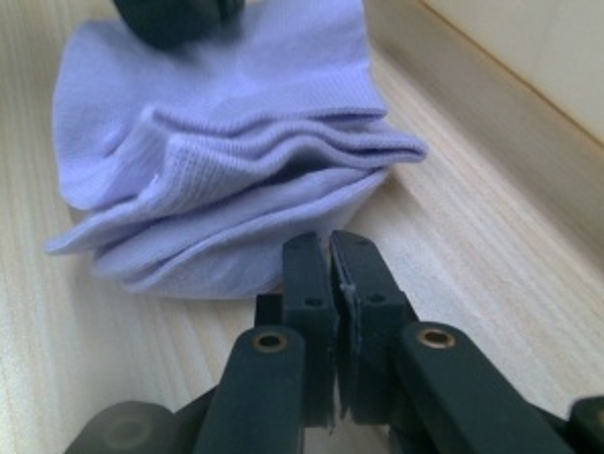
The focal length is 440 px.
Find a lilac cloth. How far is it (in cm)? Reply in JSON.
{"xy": [228, 147], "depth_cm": 8.8}
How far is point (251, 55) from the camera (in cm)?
11.1
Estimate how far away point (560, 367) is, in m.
0.10
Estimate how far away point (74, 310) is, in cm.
12.3
